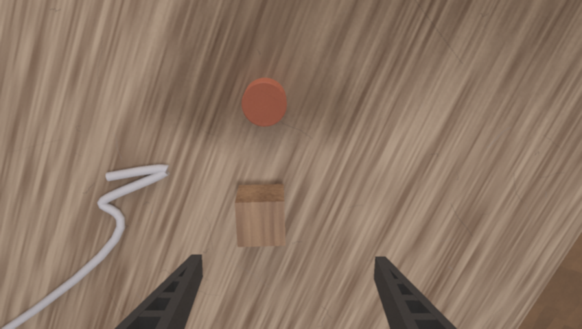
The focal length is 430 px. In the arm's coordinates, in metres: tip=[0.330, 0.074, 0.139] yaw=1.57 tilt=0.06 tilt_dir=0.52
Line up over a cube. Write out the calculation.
Cube: pixel (260, 215)
Spot straight below the gripper: (283, 159)
Gap right in the picture ~ -0.014 m
Gap up in the picture ~ -0.027 m
Picture right, in the arm's axes = (cos(yaw), sin(yaw)) = (cos(1.57), sin(1.57)) = (0.001, 1.000)
Picture up, in the arm's axes = (-sin(yaw), cos(yaw)) = (-1.000, 0.001)
Move = gap right * picture right + gap up * picture up = -0.014 * (0.001, 1.000) + (-0.027) * (-1.000, 0.001) = (0.027, -0.014) m
Goal = tip + move = (0.330, 0.074) + (0.027, -0.014) = (0.357, 0.060) m
Length of the move = sqrt(0.027**2 + (-0.014)**2) = 0.030 m
Already lined up (within 0.02 m)? 0.030 >= 0.02, so no
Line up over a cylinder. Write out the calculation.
Cylinder: pixel (264, 102)
Spot straight below the gripper: (283, 159)
Gap right in the picture ~ -0.012 m
Gap up in the picture ~ 0.043 m
Picture right, in the arm's axes = (cos(yaw), sin(yaw)) = (cos(1.57), sin(1.57)) = (0.001, 1.000)
Picture up, in the arm's axes = (-sin(yaw), cos(yaw)) = (-1.000, 0.001)
Move = gap right * picture right + gap up * picture up = -0.012 * (0.001, 1.000) + 0.043 * (-1.000, 0.001) = (-0.043, -0.012) m
Goal = tip + move = (0.330, 0.074) + (-0.043, -0.012) = (0.287, 0.062) m
Length of the move = sqrt((-0.043)**2 + (-0.012)**2) = 0.045 m
Already lined up (within 0.02 m)? 0.045 >= 0.02, so no
